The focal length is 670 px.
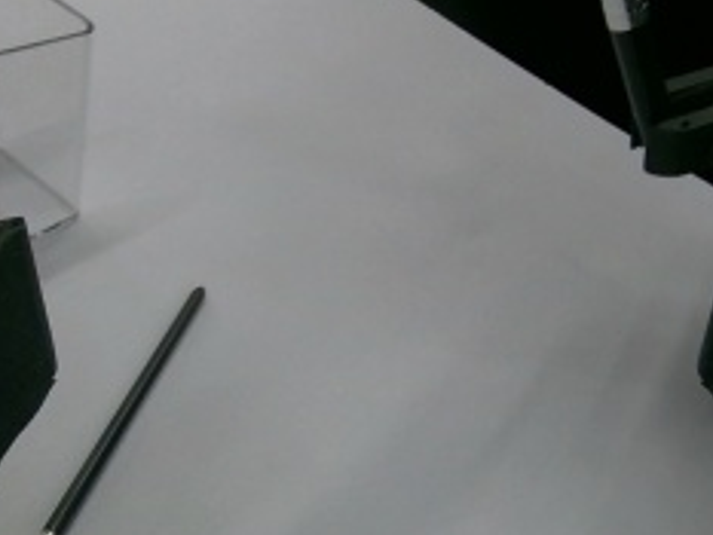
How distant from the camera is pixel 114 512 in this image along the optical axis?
0.20 metres

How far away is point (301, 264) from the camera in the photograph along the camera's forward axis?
306 mm

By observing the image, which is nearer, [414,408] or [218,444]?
[218,444]

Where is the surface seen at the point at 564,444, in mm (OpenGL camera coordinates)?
(88, -76, -281)

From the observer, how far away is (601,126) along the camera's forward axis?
21.10 inches

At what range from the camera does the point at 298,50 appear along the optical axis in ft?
1.51

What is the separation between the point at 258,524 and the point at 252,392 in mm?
52

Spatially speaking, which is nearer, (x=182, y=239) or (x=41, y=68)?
(x=41, y=68)

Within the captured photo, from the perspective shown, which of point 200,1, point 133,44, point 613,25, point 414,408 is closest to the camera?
point 613,25

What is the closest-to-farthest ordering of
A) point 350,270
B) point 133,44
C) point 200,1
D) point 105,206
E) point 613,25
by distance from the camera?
point 613,25 → point 105,206 → point 350,270 → point 133,44 → point 200,1

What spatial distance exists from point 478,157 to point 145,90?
0.21 metres

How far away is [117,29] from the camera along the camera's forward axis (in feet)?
1.32

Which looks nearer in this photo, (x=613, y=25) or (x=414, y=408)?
(x=613, y=25)

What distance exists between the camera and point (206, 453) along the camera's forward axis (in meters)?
0.22

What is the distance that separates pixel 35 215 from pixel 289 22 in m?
0.28

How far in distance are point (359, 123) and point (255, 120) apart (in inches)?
2.73

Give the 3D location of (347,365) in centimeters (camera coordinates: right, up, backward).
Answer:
(-0.4, -4.0, -27.2)

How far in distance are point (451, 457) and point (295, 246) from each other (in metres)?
0.12

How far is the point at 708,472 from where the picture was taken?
0.30 metres

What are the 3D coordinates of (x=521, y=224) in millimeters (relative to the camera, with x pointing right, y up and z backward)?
(96, 25, -394)

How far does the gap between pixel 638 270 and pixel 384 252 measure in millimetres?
170

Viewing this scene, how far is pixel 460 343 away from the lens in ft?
1.00

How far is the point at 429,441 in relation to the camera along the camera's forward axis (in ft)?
0.84
